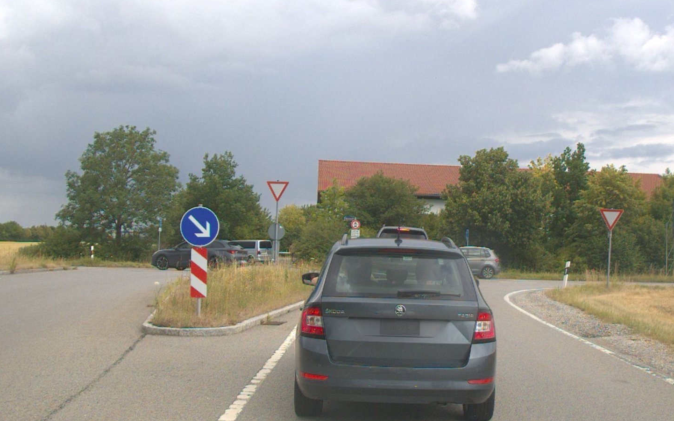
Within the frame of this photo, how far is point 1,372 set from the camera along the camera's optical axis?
8113 millimetres

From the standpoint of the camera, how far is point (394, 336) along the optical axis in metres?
5.56

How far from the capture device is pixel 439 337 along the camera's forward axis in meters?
5.52

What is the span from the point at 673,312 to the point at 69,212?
41474mm

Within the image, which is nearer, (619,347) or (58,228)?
(619,347)

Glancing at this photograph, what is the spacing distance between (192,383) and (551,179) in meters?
52.6

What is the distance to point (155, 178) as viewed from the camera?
52.6 meters

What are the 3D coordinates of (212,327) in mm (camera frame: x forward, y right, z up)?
(11269, -1828, -1648)

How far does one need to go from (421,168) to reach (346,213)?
21526 millimetres

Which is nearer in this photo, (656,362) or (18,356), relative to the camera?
(18,356)

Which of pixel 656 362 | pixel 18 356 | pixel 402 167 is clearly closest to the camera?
pixel 18 356

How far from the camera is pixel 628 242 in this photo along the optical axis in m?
49.1

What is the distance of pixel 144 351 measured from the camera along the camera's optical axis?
31.3ft

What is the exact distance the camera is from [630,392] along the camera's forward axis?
761 centimetres

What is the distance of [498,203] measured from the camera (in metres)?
48.8

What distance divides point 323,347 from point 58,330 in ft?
23.6

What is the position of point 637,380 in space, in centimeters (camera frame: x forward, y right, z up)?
(828, 339, -183)

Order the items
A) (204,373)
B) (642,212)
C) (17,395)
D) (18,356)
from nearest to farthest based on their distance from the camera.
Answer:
(17,395) → (204,373) → (18,356) → (642,212)

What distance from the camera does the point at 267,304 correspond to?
13805mm

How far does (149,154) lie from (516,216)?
24.2m

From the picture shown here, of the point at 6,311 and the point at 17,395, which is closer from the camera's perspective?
the point at 17,395

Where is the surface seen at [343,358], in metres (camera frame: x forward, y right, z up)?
(5.46, 0.04, -1.03)

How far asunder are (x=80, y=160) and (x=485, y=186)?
26.7 meters
